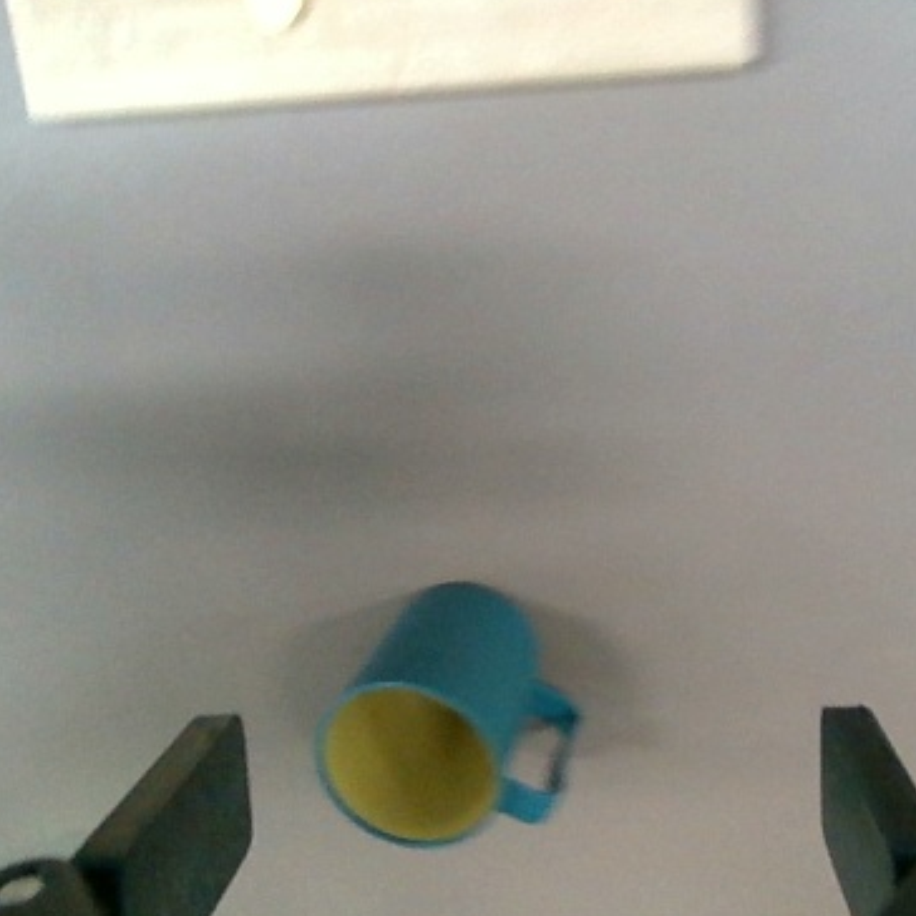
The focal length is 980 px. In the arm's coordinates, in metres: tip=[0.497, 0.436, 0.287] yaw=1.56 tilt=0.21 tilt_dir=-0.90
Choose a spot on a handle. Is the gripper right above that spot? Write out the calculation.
Handle: at (529, 804)
Where the gripper would land: (679, 343)
Error right in the image: about -0.057 m
Error up in the image: about -0.189 m
Image right, in the arm's axes = (cos(yaw), sin(yaw)) = (cos(1.56), sin(1.56)) = (0.011, 1.000)
Image up, in the arm's axes = (-sin(yaw), cos(yaw)) = (-1.000, 0.011)
Move = error right * image right + error up * image up = -0.057 * (0.011, 1.000) + (-0.189) * (-1.000, 0.011) = (0.188, -0.059) m
Target = tip + move = (0.497, 0.436) + (0.188, -0.059) = (0.685, 0.377) m
Length of the move = sqrt(0.188^2 + (-0.059)^2) = 0.197 m
Lined up (within 0.02 m)? 0.197 >= 0.02, so no
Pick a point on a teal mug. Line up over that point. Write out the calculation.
Teal mug: at (424, 731)
Where the gripper would land: (679, 343)
Error right in the image: about -0.109 m
Error up in the image: about -0.170 m
Image right, in the arm's axes = (cos(yaw), sin(yaw)) = (cos(1.56), sin(1.56)) = (0.011, 1.000)
Image up, in the arm's axes = (-sin(yaw), cos(yaw)) = (-1.000, 0.011)
Move = error right * image right + error up * image up = -0.109 * (0.011, 1.000) + (-0.170) * (-1.000, 0.011) = (0.169, -0.111) m
Target = tip + move = (0.497, 0.436) + (0.169, -0.111) = (0.666, 0.325) m
Length of the move = sqrt(0.169^2 + (-0.111)^2) = 0.202 m
Lined up to begin with (within 0.02 m)? 0.202 >= 0.02, so no
